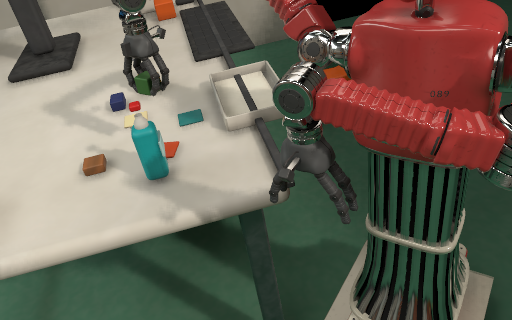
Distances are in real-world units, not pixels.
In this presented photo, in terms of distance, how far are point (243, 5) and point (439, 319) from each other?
3228 mm

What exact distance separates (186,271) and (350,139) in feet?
4.184

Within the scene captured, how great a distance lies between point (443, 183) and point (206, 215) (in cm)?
60.4

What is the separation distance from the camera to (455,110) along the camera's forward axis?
2.059 ft

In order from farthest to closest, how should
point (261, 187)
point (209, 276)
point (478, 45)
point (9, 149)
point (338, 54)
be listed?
point (209, 276) > point (9, 149) > point (261, 187) > point (338, 54) > point (478, 45)

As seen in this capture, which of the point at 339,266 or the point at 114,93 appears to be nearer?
the point at 114,93

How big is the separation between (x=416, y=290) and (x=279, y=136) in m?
1.628

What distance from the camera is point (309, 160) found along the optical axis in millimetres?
742

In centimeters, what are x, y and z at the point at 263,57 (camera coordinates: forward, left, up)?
(389.7, -6.6, 90.0)

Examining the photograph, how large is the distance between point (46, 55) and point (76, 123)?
728mm

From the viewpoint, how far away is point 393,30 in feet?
3.075

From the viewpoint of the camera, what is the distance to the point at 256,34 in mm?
4078

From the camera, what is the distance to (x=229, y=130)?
4.432 ft

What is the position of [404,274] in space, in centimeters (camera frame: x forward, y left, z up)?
(134.2, -44.9, -34.6)

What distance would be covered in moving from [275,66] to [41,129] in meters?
2.429

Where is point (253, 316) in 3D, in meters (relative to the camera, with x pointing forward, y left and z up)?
(1.794, 0.010, -0.633)

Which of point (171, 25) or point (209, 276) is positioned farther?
point (171, 25)

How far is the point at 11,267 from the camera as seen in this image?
104.4 centimetres

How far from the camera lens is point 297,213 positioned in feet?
7.346

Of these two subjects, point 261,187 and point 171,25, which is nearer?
point 261,187

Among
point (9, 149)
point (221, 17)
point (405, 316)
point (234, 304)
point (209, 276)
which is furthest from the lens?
point (221, 17)

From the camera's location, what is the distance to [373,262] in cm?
139.5

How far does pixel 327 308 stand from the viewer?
1.772m
